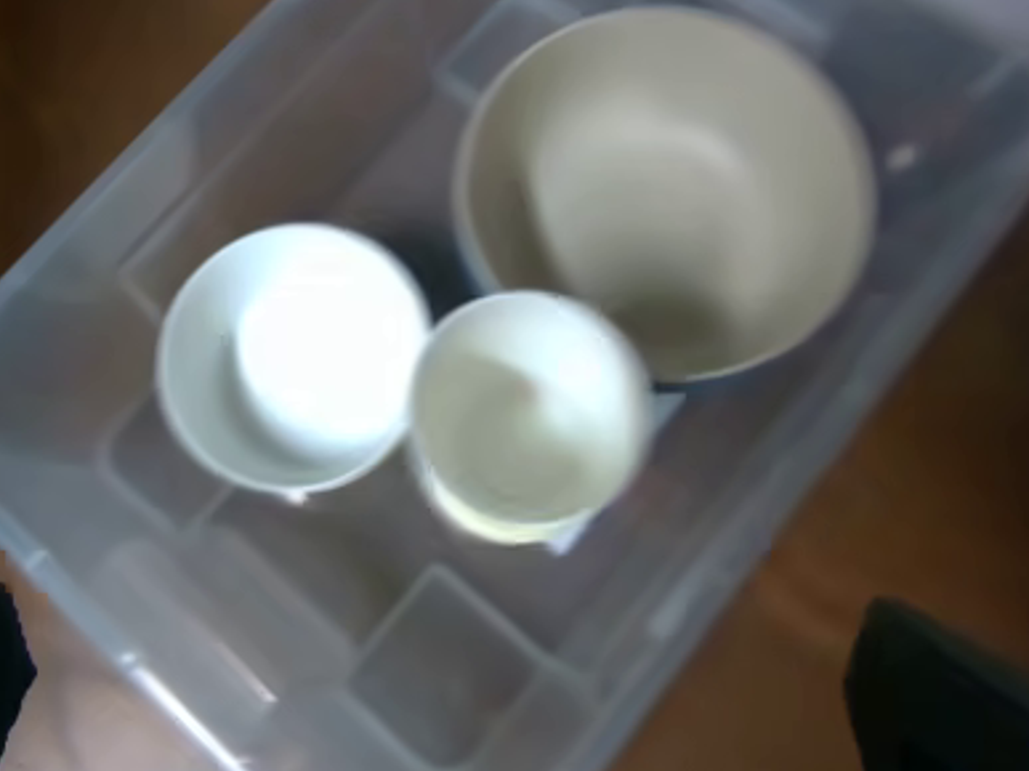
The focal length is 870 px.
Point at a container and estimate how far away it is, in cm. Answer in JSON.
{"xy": [410, 671], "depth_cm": 40.5}
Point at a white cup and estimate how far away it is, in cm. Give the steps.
Pixel: (533, 410)
Opposite edges: (531, 293), (531, 541)
Size in the image = 541 − 293 = 248 px
True size ≈ 8.1 cm
Distance from the camera = focal length × true size ÷ size in the image = 870 × 8.1 ÷ 248 = 28.4 cm
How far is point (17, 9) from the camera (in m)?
0.524
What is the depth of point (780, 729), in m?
0.392
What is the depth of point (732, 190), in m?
0.424
